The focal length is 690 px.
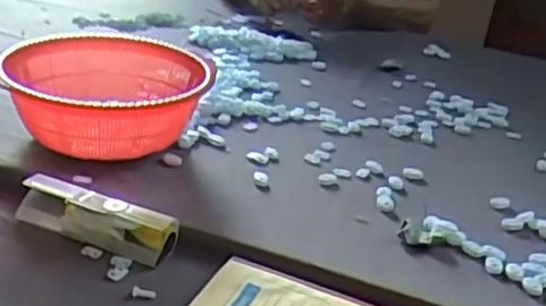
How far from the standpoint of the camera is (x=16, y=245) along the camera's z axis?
62.5cm

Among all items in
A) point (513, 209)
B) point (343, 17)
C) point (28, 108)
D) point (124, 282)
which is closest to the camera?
point (124, 282)

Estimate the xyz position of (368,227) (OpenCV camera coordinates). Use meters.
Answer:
(0.098, 0.076, 0.713)

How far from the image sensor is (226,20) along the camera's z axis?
1397mm

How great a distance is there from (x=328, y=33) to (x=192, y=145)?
580 millimetres

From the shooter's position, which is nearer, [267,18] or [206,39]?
[206,39]

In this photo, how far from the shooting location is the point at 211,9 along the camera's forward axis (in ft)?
4.745

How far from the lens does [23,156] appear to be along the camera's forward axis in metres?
0.743

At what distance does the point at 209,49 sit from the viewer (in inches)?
47.08

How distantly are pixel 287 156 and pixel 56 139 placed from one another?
0.270 meters

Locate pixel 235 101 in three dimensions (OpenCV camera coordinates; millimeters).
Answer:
(-52, -72, 966)

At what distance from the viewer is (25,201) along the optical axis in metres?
0.668

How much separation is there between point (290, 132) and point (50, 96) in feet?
1.083

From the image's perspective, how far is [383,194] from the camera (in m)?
0.768

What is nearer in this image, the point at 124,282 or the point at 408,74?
the point at 124,282

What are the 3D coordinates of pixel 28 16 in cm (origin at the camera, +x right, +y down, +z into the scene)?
(-44.2, -24.8, 124.5)

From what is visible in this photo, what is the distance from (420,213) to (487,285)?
0.362 feet

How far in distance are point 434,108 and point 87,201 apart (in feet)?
1.989

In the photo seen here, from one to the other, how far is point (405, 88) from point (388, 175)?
1.148ft

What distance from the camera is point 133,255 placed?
639mm

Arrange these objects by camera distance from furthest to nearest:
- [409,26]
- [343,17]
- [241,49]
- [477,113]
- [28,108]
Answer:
[409,26], [343,17], [241,49], [477,113], [28,108]

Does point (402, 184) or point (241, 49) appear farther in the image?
point (241, 49)

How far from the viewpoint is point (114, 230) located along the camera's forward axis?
0.638 meters
